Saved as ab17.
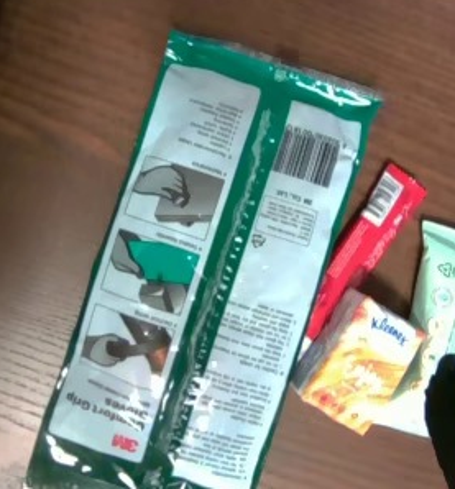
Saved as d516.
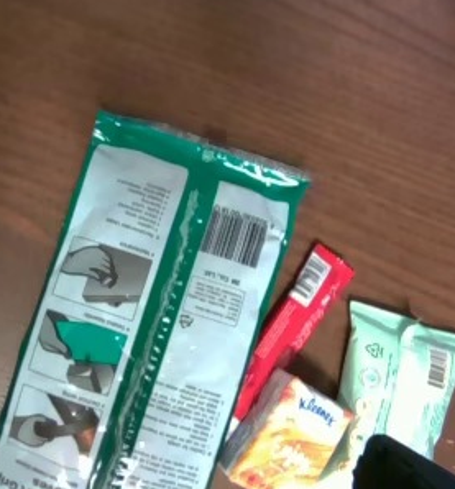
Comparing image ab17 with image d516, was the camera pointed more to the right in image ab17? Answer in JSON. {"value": "no"}
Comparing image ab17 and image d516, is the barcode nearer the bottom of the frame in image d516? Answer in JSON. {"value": "yes"}
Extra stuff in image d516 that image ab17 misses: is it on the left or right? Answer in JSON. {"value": "right"}
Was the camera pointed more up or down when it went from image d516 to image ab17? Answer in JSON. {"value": "down"}
